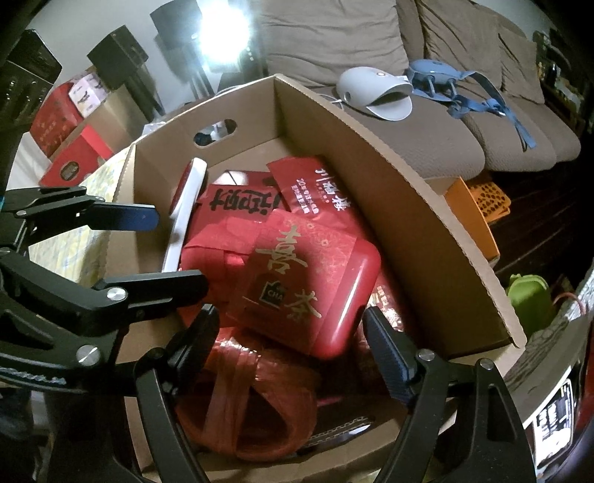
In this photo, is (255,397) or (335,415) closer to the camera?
(255,397)

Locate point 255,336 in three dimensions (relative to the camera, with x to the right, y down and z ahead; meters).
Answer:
(-0.021, 0.054, 0.128)

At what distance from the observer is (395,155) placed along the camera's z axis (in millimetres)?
134

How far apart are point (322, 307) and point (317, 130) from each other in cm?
18.6

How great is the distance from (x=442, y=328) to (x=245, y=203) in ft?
0.681

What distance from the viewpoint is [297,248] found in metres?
0.132

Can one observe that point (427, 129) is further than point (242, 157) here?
Yes

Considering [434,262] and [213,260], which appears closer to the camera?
[434,262]

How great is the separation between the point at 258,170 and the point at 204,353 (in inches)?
10.75

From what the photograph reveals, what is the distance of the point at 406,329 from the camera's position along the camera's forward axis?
0.162m

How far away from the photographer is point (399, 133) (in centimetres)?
46.1

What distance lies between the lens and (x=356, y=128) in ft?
0.509

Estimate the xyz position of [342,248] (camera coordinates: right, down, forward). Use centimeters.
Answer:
(2.9, 0.1, 12.8)

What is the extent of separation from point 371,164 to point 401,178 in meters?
0.036

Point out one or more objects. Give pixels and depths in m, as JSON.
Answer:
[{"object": "white-handled red brush", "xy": [186, 208], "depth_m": 0.244}, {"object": "open cardboard box", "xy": [408, 193], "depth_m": 0.125}, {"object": "orange basket", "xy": [479, 196], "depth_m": 0.634}]

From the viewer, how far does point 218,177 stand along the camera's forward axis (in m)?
0.301

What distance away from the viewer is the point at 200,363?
87 mm

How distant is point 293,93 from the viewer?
0.227 meters
